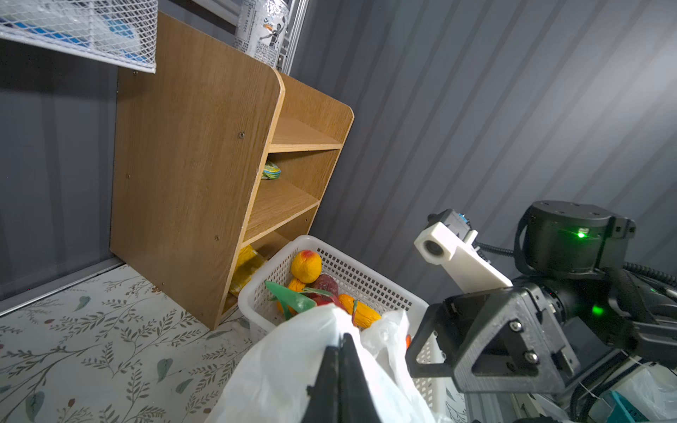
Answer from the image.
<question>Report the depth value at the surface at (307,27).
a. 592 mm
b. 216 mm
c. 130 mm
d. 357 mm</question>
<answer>a.</answer>
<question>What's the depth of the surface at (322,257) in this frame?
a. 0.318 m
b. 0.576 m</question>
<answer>b.</answer>
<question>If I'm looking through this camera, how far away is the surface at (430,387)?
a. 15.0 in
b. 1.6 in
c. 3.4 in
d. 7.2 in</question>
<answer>a.</answer>
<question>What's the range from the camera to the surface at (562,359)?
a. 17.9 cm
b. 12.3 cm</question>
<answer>a.</answer>
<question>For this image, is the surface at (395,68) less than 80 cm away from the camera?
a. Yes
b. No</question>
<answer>a.</answer>
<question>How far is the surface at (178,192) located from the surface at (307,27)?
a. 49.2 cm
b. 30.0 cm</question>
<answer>a.</answer>
